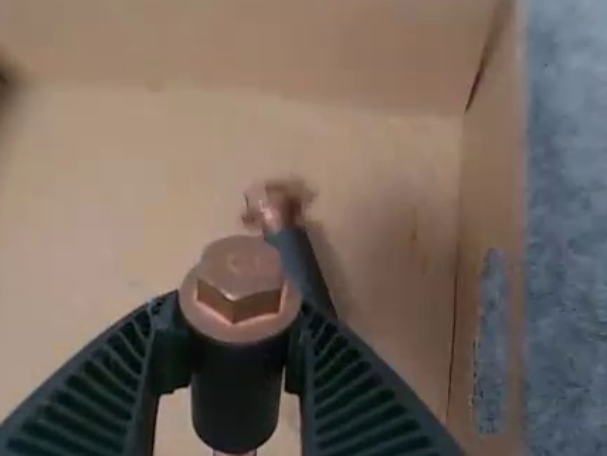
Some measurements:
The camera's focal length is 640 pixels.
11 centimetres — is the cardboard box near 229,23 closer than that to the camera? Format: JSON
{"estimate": false}
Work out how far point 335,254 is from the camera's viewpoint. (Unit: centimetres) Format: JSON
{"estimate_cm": 22.4}
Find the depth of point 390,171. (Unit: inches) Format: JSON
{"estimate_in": 9.3}
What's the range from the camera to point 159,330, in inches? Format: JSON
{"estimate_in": 4.5}
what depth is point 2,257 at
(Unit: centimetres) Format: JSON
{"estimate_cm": 22.9}
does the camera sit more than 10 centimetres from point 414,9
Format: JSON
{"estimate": true}
